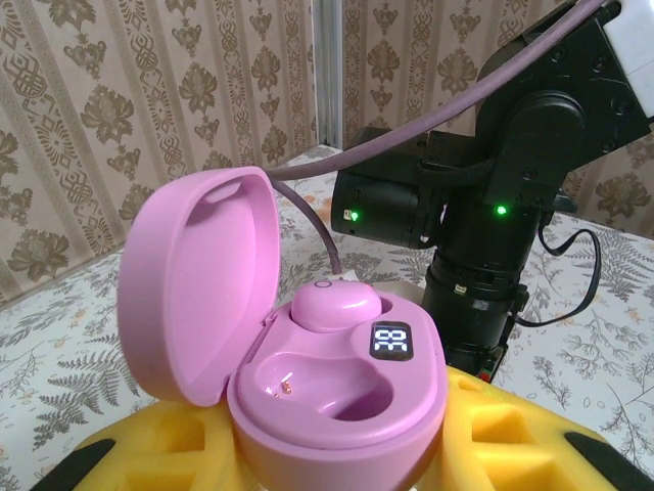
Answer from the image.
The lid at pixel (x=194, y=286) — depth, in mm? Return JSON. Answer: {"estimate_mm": 77}
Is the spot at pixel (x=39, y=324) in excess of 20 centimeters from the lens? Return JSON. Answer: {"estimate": true}
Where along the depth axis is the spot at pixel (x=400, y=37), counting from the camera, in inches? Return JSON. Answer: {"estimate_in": 26.6}
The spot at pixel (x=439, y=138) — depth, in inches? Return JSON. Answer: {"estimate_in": 9.8}
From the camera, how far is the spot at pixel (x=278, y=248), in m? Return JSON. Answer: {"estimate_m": 0.107}
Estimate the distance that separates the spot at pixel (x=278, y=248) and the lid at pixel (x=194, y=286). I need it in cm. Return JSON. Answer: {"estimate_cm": 3.3}
